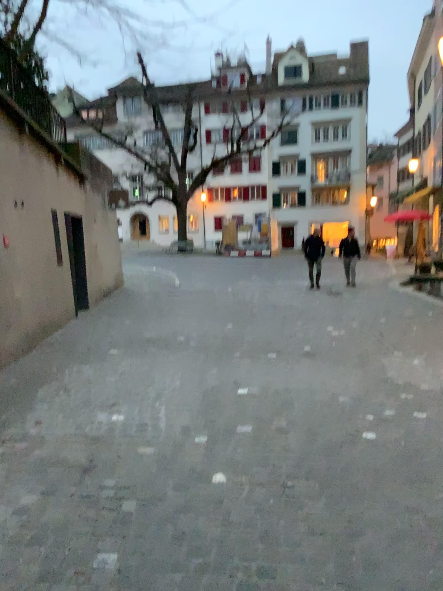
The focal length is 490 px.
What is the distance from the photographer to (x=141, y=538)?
2.22 m

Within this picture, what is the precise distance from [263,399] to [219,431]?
76 centimetres

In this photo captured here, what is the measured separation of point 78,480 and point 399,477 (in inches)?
70.6

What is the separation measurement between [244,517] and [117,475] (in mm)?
805

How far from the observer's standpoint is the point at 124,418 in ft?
12.0

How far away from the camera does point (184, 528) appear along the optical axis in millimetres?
2297

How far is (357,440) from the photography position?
3.24 m

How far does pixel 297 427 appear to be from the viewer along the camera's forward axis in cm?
350

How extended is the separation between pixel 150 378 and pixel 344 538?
275cm

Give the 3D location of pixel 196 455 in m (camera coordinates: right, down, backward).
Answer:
(-0.15, 1.03, -3.06)

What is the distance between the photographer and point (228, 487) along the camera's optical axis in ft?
8.76

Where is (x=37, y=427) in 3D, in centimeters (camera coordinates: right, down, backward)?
(-131, 99, -350)

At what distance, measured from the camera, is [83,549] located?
2143 millimetres

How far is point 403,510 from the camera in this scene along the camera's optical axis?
2.43 m

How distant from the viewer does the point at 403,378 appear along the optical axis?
4539mm

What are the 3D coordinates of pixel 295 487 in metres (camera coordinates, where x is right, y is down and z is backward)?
(0.41, 1.08, -2.66)
